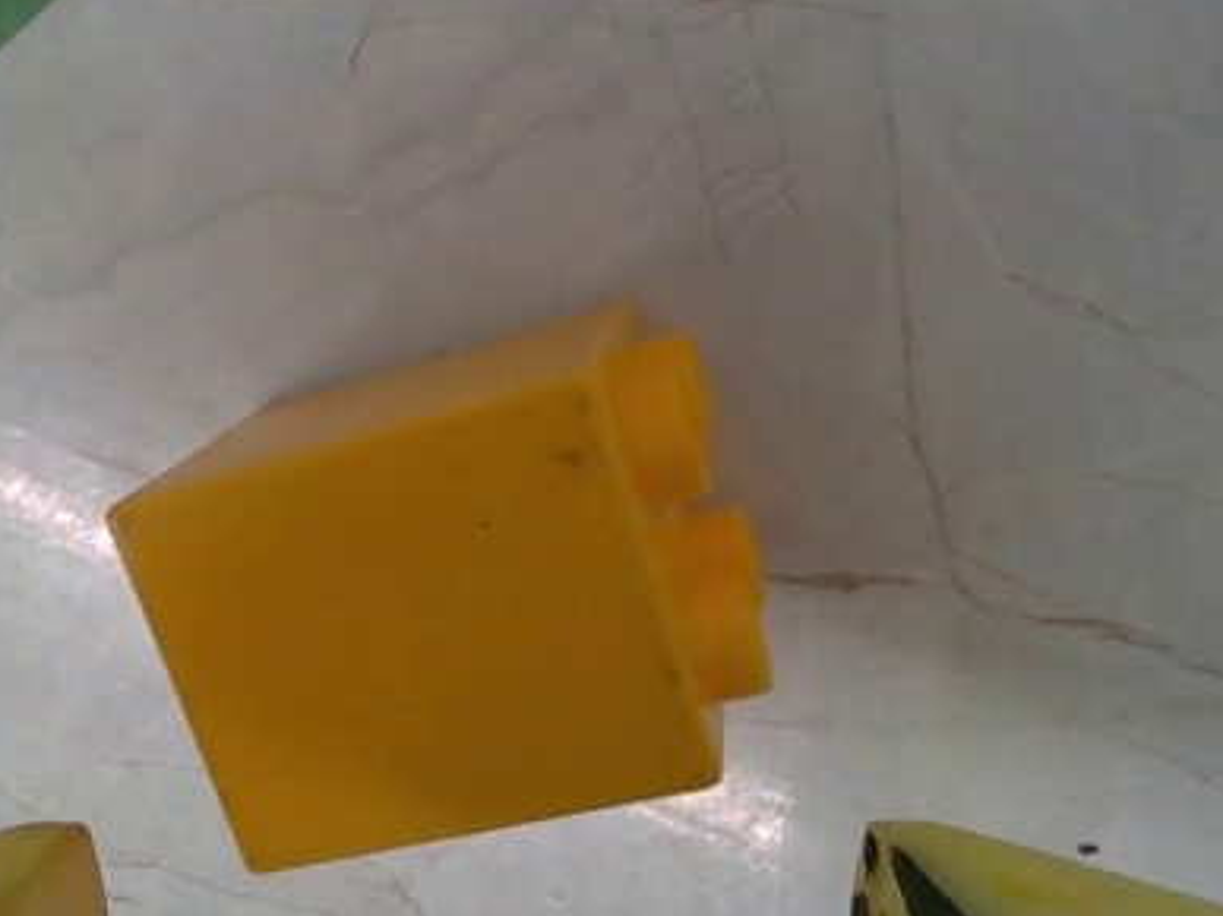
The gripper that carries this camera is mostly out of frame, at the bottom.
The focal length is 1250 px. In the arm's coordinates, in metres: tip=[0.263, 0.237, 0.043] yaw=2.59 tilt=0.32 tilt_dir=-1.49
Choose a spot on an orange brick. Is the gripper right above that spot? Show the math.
Orange brick: pixel (440, 592)
Where the gripper would land: (477, 884)
Offset right in the picture ≈ -0.002 m
Offset up in the picture ≈ 0.023 m
Picture right, in the arm's axes = (cos(yaw), sin(yaw)) = (cos(2.59), sin(2.59)) = (-0.852, 0.524)
Picture up, in the arm's axes = (-sin(yaw), cos(yaw)) = (-0.524, -0.852)
Move = offset right × picture right + offset up × picture up = -0.002 × (-0.852, 0.524) + 0.023 × (-0.524, -0.852) = (-0.010, -0.021) m
New position = tip + move = (0.263, 0.237) + (-0.010, -0.021) = (0.253, 0.216) m
Length of the move = √((-0.010)² + (-0.021)²) = 0.023 m
Lined up (within 0.02 m)? 0.023 ≥ 0.02, so no
